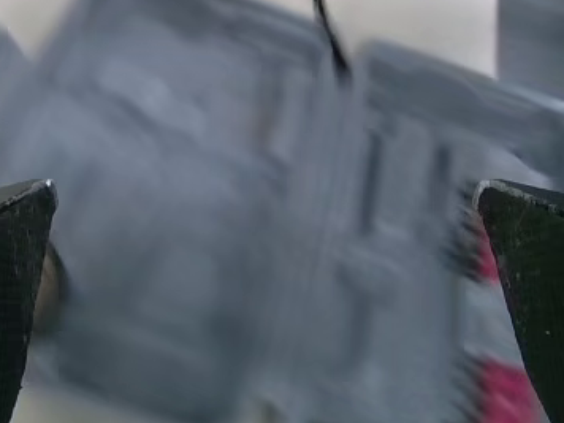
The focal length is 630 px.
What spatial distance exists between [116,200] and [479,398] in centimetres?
14.8

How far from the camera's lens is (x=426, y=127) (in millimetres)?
292

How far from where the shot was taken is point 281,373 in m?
0.21

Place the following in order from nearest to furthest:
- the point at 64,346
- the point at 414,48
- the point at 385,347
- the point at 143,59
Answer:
the point at 64,346 < the point at 385,347 < the point at 143,59 < the point at 414,48

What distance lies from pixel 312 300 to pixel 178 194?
0.07 meters

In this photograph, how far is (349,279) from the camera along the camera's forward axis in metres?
0.24

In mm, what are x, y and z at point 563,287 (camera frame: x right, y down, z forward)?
(36, 9, 85)

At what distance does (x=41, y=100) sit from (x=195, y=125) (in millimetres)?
64

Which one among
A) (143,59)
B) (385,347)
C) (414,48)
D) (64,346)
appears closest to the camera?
(64,346)

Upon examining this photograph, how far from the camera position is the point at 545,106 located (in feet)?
1.00

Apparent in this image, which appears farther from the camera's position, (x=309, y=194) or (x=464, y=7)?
(x=464, y=7)

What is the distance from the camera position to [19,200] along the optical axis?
0.275 feet

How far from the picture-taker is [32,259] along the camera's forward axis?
8.9 centimetres

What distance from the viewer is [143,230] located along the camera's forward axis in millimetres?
229

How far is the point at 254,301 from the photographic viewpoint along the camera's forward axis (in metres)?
0.23

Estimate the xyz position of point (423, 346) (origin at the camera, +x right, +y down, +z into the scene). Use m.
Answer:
(0.051, 0.048, 0.238)

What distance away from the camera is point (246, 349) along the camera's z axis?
0.708 ft

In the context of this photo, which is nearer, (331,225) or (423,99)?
(331,225)

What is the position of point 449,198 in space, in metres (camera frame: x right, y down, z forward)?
(0.070, -0.006, 0.273)

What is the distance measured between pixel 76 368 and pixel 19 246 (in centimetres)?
12.5

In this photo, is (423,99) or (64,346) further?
(423,99)

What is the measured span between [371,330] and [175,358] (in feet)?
0.24

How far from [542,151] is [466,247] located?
78 mm
